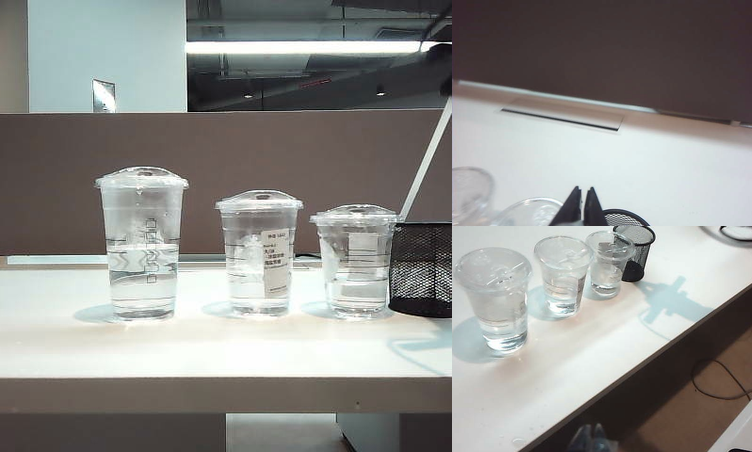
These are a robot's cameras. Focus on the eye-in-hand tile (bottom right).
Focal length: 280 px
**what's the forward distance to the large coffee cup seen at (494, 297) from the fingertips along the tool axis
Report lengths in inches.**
10.5

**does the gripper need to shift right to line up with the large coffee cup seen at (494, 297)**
no

